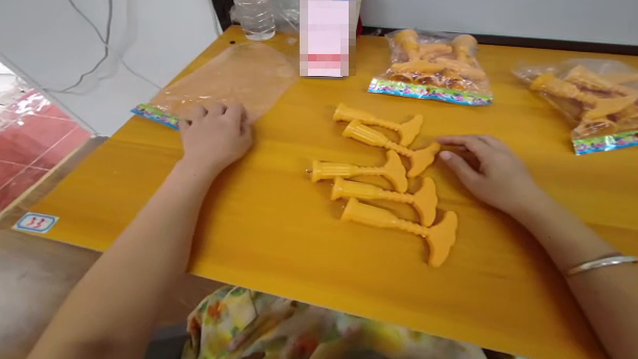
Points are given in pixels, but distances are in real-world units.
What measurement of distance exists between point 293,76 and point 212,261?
38.2 centimetres

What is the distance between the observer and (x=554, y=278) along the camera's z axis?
1.052 ft

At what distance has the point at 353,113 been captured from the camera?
0.430 meters

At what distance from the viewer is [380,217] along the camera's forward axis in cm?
33.5

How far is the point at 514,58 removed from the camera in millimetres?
502

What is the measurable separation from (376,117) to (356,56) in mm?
198

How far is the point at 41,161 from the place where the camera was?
1589mm

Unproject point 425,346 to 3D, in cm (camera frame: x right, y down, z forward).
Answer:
(12.7, 26.2, 42.2)

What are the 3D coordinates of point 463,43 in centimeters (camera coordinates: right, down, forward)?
(23.2, -29.1, 50.9)

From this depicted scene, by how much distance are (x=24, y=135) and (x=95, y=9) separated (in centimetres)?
153.6

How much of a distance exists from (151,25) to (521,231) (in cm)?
86.6

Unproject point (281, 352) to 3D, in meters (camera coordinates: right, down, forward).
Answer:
(-0.048, 0.292, 0.450)

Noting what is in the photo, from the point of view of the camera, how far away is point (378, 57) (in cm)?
53.8

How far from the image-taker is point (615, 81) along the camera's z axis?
422 mm

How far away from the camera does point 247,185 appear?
1.287ft

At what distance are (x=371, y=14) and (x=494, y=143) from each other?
1.341 feet

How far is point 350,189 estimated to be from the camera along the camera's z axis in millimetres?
357

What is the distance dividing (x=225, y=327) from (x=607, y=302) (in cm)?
50.5
